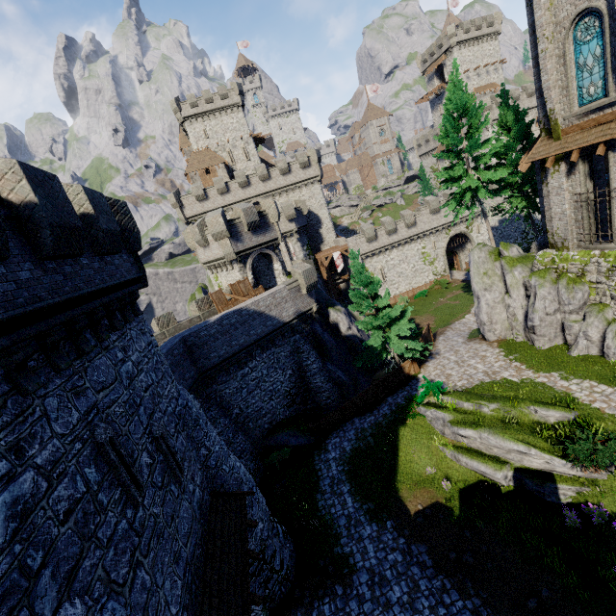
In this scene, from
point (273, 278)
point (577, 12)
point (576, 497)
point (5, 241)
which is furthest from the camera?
point (273, 278)

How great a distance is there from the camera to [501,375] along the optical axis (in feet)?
59.4

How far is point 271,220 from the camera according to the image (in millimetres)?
27078

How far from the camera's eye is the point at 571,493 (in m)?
12.5

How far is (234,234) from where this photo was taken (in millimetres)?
24828

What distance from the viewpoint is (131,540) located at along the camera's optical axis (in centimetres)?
638

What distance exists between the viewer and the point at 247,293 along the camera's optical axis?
25.1m

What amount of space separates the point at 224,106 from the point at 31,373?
57.5m

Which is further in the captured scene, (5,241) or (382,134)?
(382,134)

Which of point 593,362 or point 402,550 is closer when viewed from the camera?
point 402,550

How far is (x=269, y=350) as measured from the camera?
2247 cm

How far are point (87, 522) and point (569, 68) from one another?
82.2 feet

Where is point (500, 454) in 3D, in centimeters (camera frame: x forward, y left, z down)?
(1435, -899, 684)

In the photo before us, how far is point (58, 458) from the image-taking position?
536 cm

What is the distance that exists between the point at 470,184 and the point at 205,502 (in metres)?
23.9

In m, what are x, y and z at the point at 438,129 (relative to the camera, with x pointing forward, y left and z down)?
(60.34, -25.55, -34.98)

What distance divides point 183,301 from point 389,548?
7637 centimetres

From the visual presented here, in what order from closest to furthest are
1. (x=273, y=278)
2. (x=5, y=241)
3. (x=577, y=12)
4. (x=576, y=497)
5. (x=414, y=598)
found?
(x=5, y=241), (x=414, y=598), (x=576, y=497), (x=577, y=12), (x=273, y=278)

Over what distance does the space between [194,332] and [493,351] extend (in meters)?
19.5

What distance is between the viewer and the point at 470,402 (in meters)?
16.1

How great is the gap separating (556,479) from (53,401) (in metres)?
17.5

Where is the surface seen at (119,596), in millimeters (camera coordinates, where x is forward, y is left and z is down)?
(5539, 3384, 5184)

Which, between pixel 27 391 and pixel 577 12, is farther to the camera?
pixel 577 12
